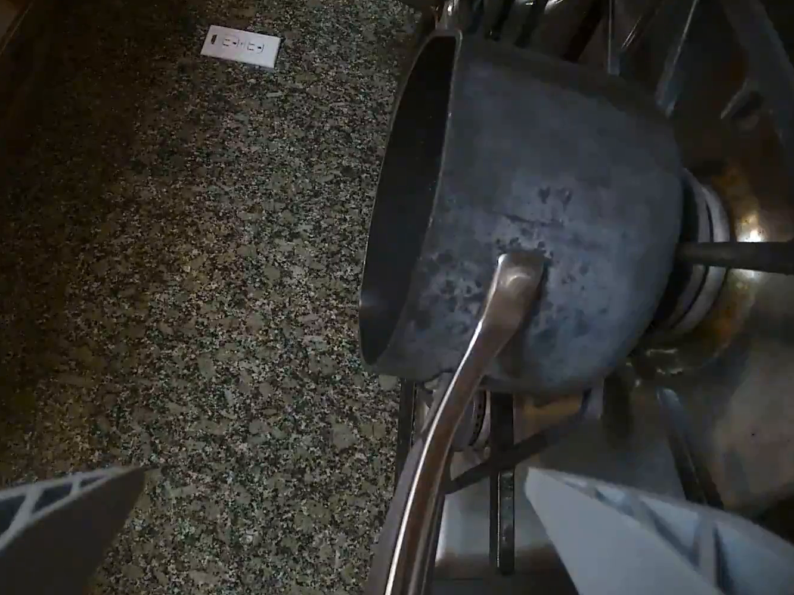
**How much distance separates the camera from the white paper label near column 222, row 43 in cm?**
~86.5 cm.

